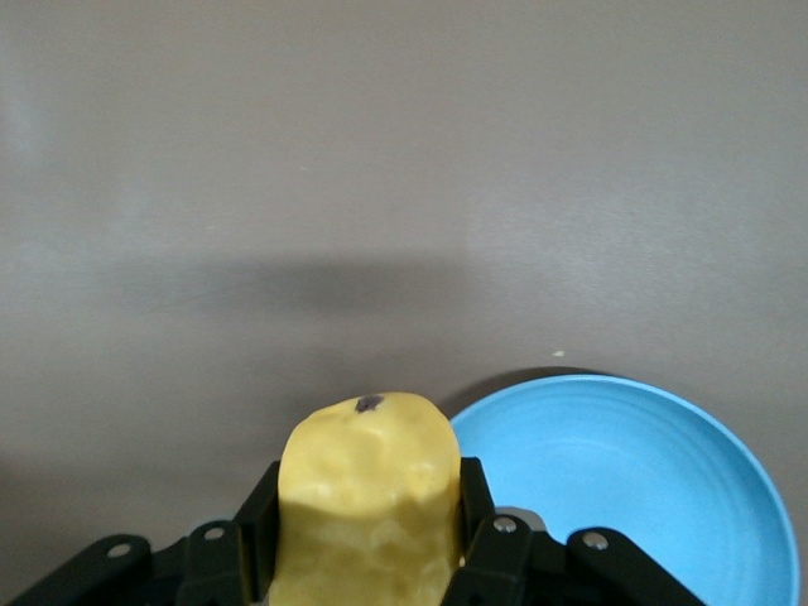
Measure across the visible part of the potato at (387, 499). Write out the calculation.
Physical size: about 4.9 cm
Edge pixels: (278, 499), (460, 499)
Apparent size = 460 - 278 = 182 px
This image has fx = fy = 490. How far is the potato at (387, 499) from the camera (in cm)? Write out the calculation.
Depth = focal length * physical size / apparent size = 490 * 4.9 / 182 = 13.2 cm
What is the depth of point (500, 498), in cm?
26.4
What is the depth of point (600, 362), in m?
0.258
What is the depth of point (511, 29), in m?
0.255
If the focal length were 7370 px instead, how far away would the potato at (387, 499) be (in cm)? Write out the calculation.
Depth = focal length * physical size / apparent size = 7370 * 4.9 / 182 = 198.4 cm
